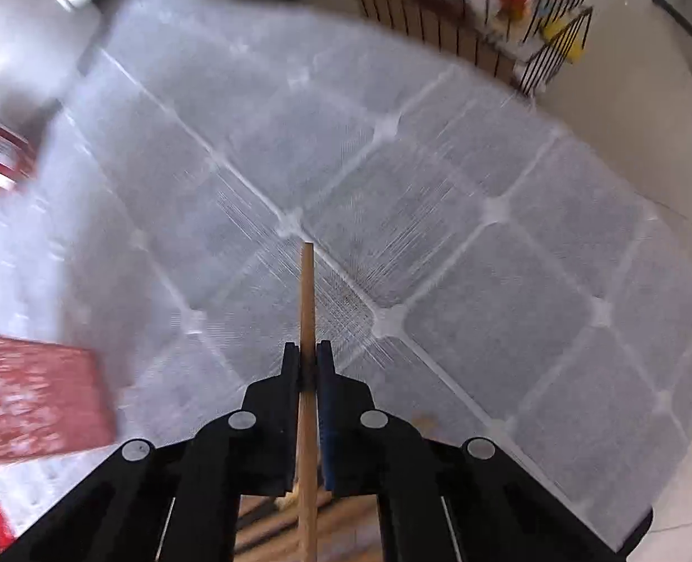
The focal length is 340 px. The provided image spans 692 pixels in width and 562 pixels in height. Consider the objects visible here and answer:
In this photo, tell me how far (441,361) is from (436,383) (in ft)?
0.034

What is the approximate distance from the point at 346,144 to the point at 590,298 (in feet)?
0.491

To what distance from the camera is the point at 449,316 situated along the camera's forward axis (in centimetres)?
14.9

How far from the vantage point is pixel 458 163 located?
0.161m

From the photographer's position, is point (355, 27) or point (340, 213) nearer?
point (340, 213)

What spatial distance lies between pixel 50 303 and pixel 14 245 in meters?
0.112

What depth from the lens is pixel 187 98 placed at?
20.6 cm

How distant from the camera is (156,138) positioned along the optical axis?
0.205m

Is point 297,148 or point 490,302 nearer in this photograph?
point 490,302

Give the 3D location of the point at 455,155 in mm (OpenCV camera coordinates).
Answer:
(58, -64, 162)

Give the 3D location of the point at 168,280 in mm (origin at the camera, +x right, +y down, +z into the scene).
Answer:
(-103, 0, 181)

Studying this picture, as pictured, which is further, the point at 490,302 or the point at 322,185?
the point at 322,185

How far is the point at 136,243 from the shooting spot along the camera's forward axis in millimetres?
191

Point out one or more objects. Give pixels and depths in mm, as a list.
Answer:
- tablecloth [453, 247]: 154 mm
- pink basket [28, 398]: 112 mm

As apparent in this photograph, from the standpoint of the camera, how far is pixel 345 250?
0.165 metres

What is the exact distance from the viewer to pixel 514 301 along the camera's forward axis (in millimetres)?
144

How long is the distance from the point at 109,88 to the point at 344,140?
0.826 ft

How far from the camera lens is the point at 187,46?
0.718 ft
